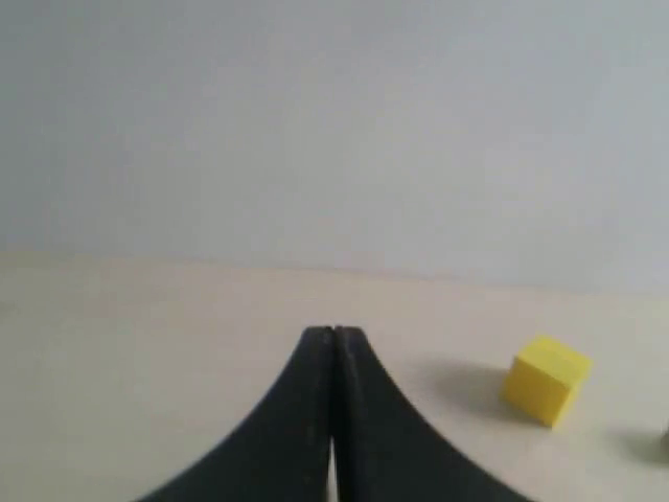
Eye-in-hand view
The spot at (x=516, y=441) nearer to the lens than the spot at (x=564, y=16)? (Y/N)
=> Y
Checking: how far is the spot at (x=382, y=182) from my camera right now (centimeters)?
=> Approximately 67 cm
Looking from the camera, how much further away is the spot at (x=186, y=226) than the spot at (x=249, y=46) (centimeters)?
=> Approximately 11 cm
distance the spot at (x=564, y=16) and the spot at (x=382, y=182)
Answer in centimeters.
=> Approximately 28 cm
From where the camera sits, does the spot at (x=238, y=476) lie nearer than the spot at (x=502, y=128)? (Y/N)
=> Y
